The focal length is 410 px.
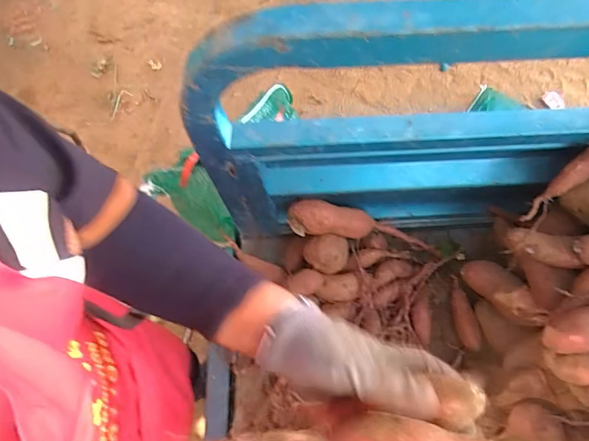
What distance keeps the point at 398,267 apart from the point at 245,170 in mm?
321

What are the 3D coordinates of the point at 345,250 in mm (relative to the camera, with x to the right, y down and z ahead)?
(86, 51, 679)

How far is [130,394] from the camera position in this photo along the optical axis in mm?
419

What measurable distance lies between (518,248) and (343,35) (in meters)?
0.375

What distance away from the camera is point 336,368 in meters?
0.303

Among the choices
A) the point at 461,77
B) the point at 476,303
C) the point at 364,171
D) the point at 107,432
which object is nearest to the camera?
the point at 107,432

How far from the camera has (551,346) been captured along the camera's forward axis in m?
0.479

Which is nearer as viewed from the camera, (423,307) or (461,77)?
(423,307)

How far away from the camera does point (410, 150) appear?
521 millimetres

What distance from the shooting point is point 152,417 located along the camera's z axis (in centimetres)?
47.3

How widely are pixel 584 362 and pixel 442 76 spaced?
1582mm

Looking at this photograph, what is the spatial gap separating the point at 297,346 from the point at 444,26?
29.2 cm

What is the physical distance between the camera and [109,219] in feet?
1.098

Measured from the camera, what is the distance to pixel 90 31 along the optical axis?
246.7cm

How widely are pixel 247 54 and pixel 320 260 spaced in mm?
375

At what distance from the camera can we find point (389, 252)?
71.1cm

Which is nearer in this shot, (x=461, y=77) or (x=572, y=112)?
(x=572, y=112)

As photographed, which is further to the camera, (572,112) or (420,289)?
(420,289)

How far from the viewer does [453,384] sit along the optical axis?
0.308m

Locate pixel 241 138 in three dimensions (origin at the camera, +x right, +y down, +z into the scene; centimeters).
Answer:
(-6.2, -9.9, 49.9)

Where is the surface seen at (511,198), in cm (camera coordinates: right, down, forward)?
(35.5, -3.6, 64.2)

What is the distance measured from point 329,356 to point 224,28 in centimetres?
29.7

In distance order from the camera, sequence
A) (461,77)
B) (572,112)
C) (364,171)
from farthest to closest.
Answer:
(461,77) → (364,171) → (572,112)
